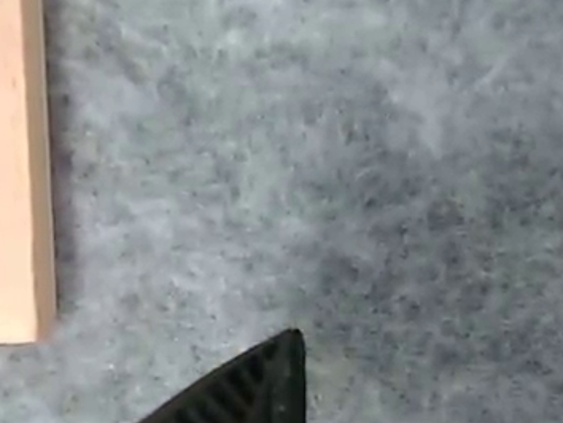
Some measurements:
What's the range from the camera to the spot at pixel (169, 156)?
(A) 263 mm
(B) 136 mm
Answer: B
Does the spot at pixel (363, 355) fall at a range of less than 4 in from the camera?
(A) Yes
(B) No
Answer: B
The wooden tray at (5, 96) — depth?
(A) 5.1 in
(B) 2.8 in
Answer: A
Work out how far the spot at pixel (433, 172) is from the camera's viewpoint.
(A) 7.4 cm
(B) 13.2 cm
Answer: B
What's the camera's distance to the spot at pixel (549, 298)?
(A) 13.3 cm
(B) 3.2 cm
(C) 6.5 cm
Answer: A
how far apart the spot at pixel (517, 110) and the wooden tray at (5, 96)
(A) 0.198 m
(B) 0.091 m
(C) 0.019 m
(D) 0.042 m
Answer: B
